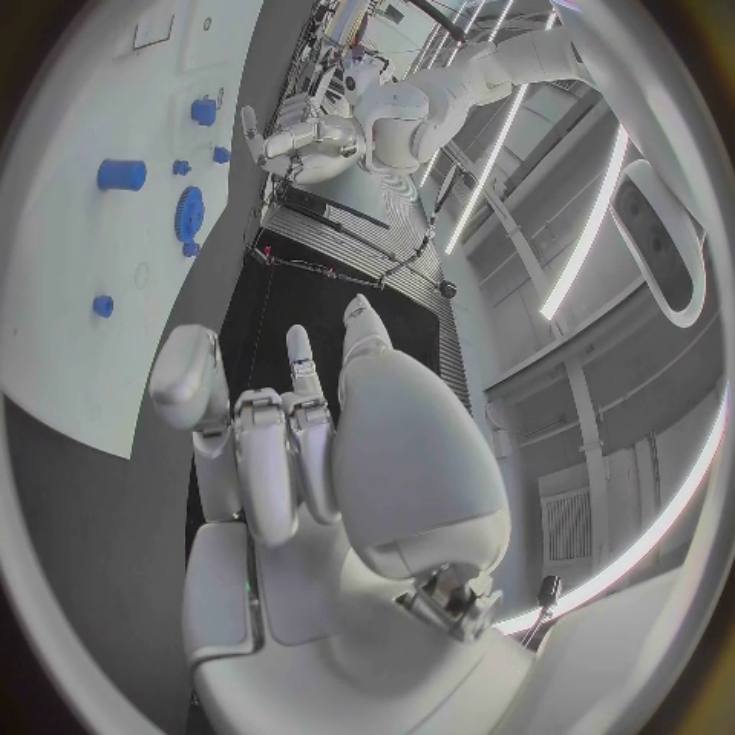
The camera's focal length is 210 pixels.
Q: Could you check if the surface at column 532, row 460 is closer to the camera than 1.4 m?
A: Nope.
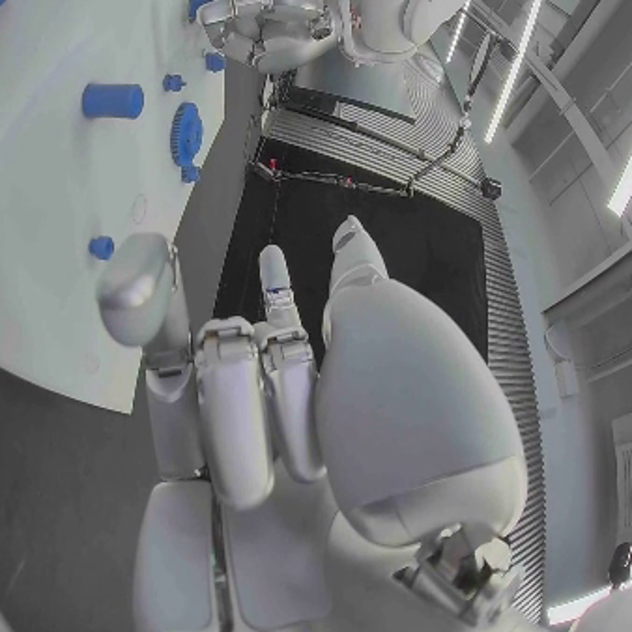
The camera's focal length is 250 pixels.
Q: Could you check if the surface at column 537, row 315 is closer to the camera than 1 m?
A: Nope.
